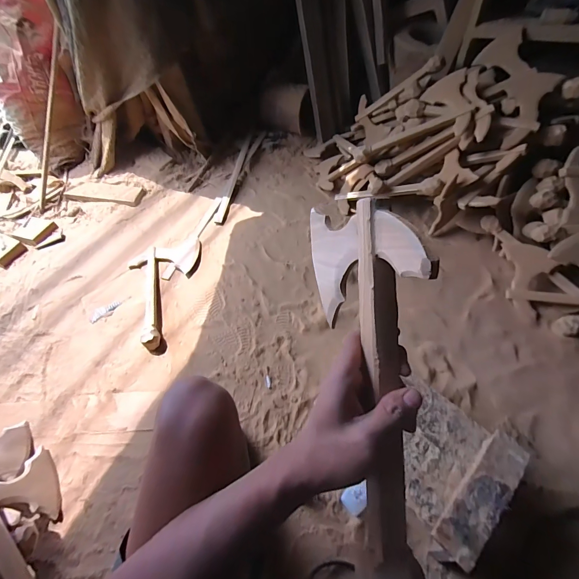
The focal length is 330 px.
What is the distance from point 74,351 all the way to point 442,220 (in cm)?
123.8

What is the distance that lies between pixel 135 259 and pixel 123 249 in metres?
0.076

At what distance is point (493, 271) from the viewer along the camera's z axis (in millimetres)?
1170

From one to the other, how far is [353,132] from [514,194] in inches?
25.94

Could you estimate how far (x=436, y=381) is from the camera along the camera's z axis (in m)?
0.951

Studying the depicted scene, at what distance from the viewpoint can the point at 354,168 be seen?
1.289m

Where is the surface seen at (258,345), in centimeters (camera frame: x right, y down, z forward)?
(-9.3, 15.2, 96.2)

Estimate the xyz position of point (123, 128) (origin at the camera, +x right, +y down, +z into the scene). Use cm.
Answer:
(-72.1, -69.9, 130.9)

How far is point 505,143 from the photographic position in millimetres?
1037

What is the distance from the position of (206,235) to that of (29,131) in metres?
0.921

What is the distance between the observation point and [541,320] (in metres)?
1.059

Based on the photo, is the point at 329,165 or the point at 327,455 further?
the point at 329,165

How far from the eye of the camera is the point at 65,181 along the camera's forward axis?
131.7 cm

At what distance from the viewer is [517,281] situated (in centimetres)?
110.4

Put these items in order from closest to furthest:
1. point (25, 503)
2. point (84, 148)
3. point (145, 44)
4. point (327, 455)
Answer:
point (327, 455)
point (25, 503)
point (145, 44)
point (84, 148)

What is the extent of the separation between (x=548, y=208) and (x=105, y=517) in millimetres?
1405

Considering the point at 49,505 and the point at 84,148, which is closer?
the point at 49,505

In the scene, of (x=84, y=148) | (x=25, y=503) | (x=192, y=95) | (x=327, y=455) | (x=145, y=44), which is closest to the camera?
(x=327, y=455)

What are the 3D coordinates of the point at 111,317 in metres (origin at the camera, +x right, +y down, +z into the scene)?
(-0.543, 0.081, 0.976)

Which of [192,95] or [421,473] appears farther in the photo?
[192,95]

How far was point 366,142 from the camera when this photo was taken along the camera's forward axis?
4.564 ft

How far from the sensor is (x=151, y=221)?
3.934 feet

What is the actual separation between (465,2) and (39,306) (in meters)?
1.705
